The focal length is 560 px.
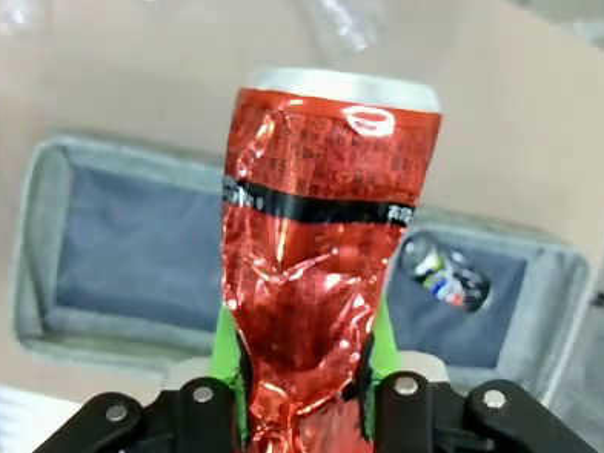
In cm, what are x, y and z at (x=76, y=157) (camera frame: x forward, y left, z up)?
(53.7, 22.8, 6.8)

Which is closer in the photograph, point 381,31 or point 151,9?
point 151,9

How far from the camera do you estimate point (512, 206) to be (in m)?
0.690

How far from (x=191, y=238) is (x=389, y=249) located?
496 millimetres

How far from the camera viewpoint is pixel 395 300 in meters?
0.666

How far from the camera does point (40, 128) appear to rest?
1.748ft

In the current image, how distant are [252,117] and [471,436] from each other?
0.254 ft

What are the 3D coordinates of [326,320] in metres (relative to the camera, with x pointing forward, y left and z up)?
(0.118, -0.005, -0.020)

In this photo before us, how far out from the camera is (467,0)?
0.616m

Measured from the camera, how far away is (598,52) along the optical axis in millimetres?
679

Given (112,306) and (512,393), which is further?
(112,306)

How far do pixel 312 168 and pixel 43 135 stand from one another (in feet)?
1.673

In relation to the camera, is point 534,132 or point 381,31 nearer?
point 381,31

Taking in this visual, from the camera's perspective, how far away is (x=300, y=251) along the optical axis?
114 millimetres

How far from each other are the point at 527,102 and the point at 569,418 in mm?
1539

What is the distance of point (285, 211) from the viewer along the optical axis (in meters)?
0.112

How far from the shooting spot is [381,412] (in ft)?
0.341
